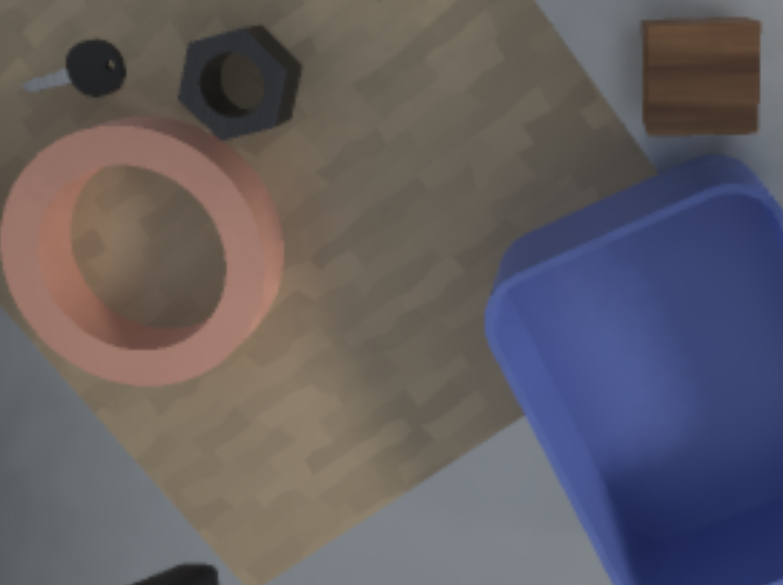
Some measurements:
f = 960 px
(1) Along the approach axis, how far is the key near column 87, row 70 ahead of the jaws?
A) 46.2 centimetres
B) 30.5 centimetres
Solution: B) 30.5 centimetres
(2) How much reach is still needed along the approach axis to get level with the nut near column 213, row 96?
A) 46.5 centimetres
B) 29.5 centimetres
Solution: B) 29.5 centimetres
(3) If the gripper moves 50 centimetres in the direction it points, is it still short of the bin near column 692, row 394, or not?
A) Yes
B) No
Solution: B) No
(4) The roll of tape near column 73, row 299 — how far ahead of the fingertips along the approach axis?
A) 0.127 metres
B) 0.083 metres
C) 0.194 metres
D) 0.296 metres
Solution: D) 0.296 metres
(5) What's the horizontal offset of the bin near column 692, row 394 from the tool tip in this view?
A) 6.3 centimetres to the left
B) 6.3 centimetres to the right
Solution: B) 6.3 centimetres to the right
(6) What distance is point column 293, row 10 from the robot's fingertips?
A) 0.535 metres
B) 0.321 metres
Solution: B) 0.321 metres
